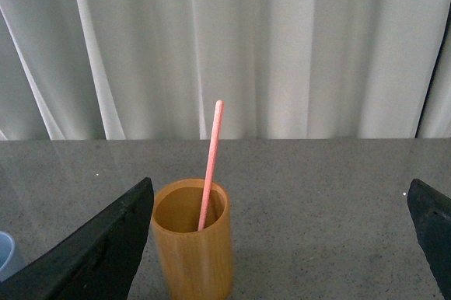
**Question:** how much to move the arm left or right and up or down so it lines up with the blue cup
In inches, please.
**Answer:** Move 9.2 in left and 7.8 in down.

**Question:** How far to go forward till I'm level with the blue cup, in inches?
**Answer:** I'd say 4.2 in.

